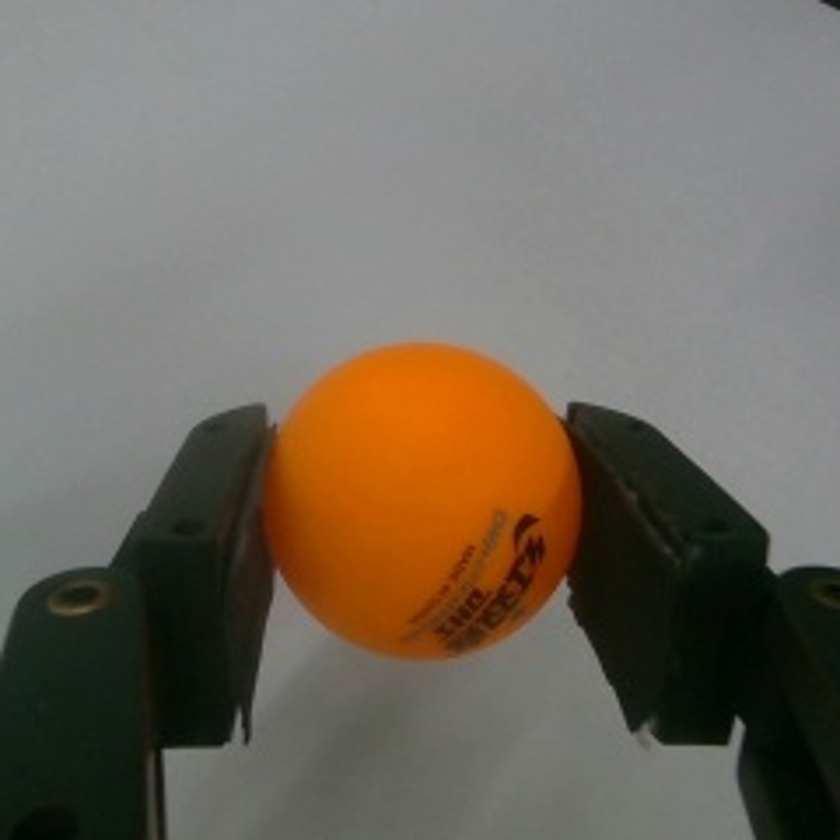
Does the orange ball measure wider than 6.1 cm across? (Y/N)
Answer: N
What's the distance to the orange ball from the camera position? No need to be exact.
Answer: approx. 7 cm
